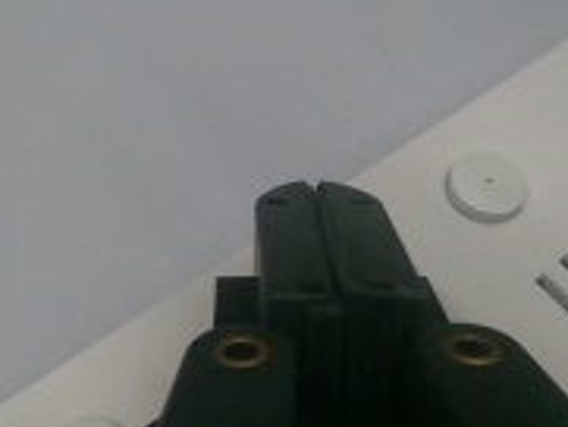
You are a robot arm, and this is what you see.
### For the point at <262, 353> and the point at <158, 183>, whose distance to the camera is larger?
The point at <158, 183>, I'd say.

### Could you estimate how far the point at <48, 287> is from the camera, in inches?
5.9 inches or so.

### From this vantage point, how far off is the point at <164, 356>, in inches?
Looks like 4.0 inches.

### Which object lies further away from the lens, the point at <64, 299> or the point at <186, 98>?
The farther one is the point at <186, 98>.

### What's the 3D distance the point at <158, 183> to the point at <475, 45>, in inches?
It's about 4.0 inches.

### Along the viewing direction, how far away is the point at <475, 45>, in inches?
Depth: 7.9 inches.

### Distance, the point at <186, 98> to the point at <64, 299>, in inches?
About 2.5 inches apart.

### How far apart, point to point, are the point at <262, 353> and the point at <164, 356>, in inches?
Roughly 1.4 inches.

